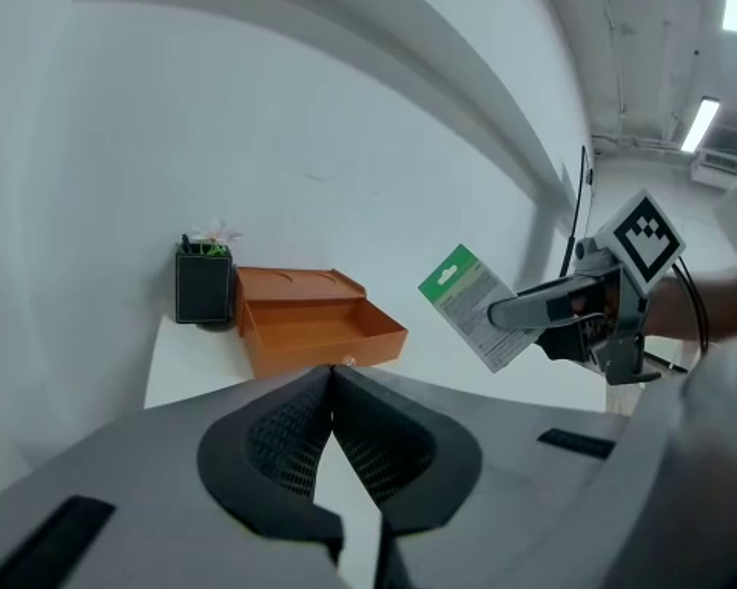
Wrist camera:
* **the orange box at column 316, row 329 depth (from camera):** 0.458 metres
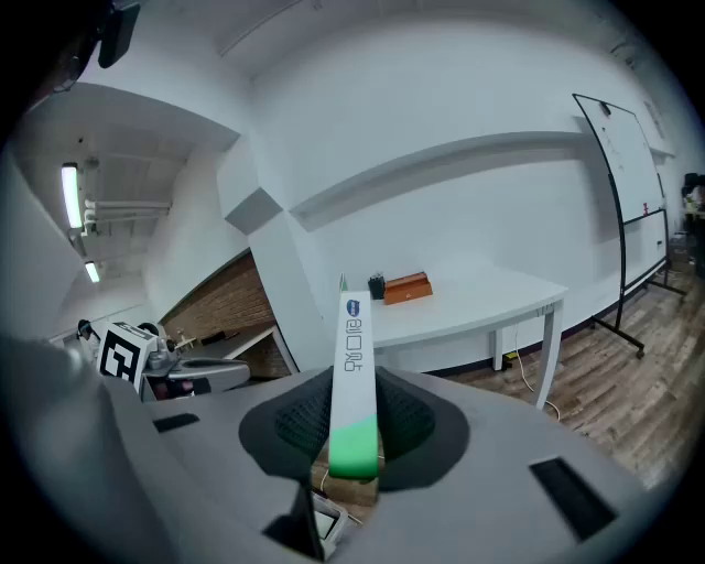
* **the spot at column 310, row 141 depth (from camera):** 0.916 metres
